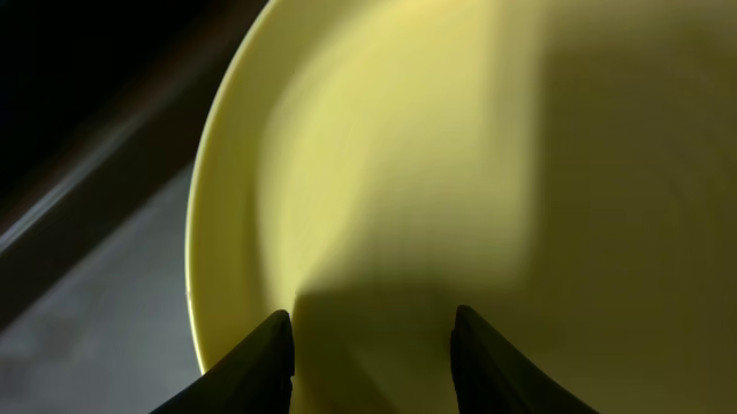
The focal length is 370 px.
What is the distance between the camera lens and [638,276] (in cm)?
9.0

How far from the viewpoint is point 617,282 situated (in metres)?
0.090

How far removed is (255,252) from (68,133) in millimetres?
64

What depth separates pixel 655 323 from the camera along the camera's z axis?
0.090 metres

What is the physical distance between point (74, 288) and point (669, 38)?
6.49 inches

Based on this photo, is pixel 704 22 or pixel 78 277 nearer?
pixel 704 22

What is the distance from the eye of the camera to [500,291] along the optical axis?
3.59 inches

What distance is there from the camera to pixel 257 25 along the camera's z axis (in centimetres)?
7.8

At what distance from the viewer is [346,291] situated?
3.66 inches

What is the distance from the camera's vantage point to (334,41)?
0.283ft

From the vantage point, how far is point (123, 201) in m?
0.101

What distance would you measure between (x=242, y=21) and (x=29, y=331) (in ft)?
0.347

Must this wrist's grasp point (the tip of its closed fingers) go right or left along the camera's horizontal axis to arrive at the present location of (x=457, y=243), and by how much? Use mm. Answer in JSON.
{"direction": "right", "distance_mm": 23}

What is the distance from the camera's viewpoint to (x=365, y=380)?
0.309 feet

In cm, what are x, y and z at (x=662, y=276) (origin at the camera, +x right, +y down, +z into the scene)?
(7.2, 1.7, 8.9)

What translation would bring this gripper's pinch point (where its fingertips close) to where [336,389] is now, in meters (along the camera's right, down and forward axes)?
(-0.007, 0.012, 0.000)

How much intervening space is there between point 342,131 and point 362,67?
1.6 centimetres

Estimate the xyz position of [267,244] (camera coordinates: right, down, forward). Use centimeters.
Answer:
(-2.4, 1.0, 9.2)

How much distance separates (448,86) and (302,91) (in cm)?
3.5

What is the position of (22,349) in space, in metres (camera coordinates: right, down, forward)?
(-0.097, 0.041, 0.105)

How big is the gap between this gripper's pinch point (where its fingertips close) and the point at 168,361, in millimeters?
56
